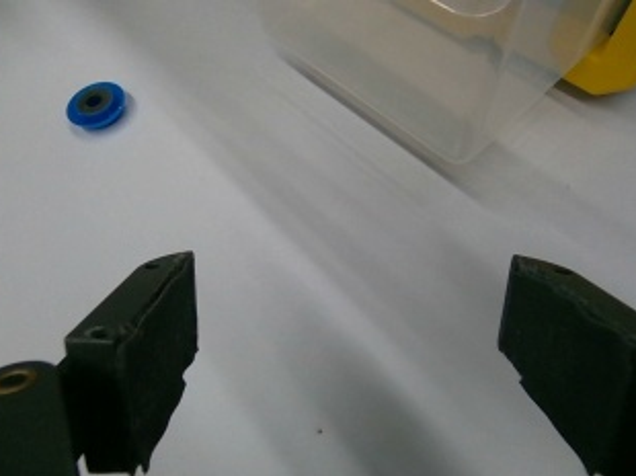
Input: distance camera the blue disc
Answer in centimetres.
Output: 21.6 centimeters
Input: Width across the blue disc, please. Answer in centimetres.
Output: 2.8 centimeters
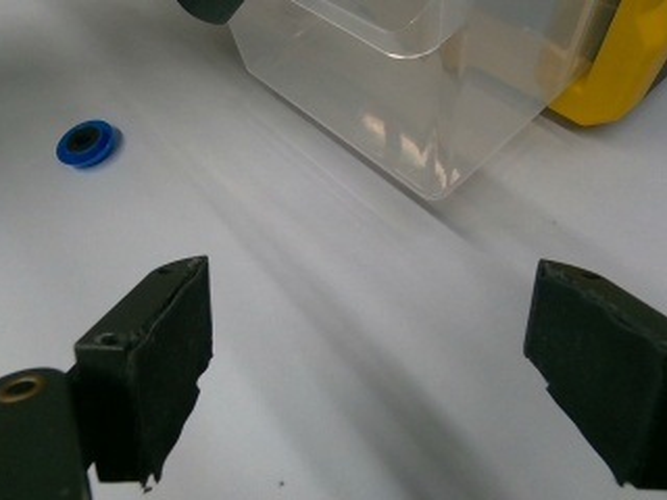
Input: distance camera the blue disc
Answer in centimetres.
Output: 22.4 centimeters
